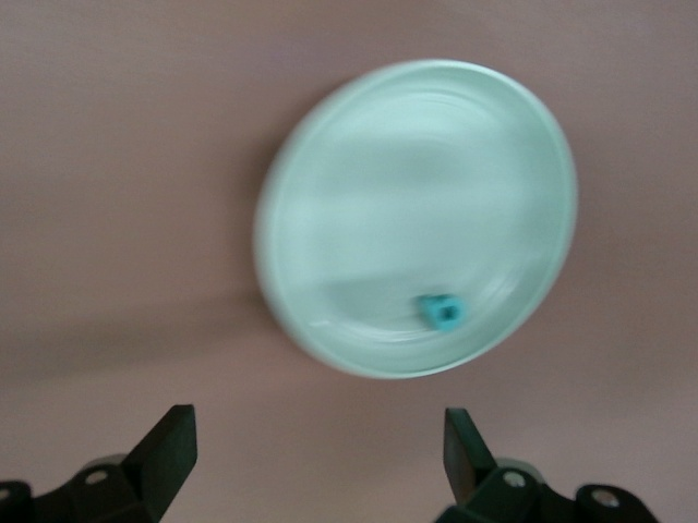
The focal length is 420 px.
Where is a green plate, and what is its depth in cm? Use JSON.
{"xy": [422, 185], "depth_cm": 26.1}
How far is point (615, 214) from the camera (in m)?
0.314
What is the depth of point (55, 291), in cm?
24.1
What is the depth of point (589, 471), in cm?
42.6
